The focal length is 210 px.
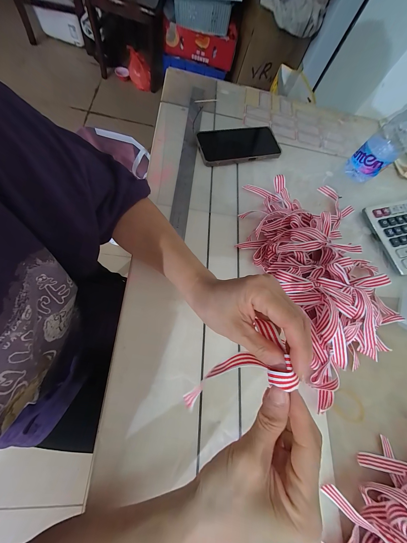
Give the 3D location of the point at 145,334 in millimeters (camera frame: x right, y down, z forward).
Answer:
(-78, 85, 276)

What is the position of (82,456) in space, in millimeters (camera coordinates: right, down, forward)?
(-278, 425, 472)

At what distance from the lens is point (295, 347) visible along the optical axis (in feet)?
0.49

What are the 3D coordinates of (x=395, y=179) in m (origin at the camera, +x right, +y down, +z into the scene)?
(0.443, -0.211, 0.473)

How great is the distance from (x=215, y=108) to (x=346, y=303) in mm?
450

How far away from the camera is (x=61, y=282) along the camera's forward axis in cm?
25.9

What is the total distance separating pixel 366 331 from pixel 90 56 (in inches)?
87.88

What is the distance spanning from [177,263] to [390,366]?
37.0 cm

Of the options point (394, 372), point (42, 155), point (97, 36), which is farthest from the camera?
point (97, 36)

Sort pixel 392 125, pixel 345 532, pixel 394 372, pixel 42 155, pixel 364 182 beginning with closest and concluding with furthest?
pixel 42 155
pixel 345 532
pixel 394 372
pixel 392 125
pixel 364 182

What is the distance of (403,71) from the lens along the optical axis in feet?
1.55

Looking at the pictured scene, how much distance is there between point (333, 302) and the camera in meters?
0.27

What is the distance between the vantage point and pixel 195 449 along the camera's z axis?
0.768 feet

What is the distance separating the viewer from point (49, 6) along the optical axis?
134.8cm

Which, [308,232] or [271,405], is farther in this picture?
[308,232]

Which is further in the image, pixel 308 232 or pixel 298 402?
pixel 308 232

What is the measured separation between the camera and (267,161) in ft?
1.36

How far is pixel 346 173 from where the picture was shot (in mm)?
450

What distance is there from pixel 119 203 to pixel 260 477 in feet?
0.90

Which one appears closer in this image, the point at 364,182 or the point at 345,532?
the point at 345,532

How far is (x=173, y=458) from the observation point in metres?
0.23

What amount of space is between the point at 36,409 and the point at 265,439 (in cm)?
37.8

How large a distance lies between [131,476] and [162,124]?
0.54 m
